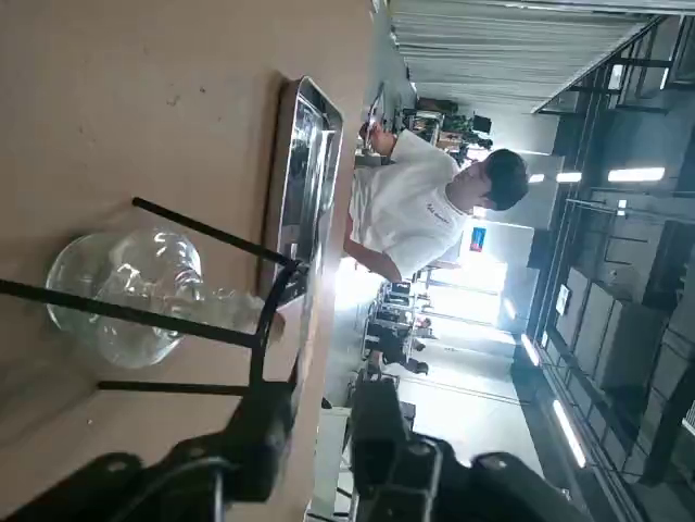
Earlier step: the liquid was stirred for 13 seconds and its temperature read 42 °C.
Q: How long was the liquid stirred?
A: The liquid was stirred for 13 seconds.
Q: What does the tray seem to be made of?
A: Shiny metal
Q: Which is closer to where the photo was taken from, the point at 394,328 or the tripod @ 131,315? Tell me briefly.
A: I'd say the tripod @ 131,315.
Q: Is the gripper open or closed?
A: Open
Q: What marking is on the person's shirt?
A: There is small dark lettering on the chest of the shirt.
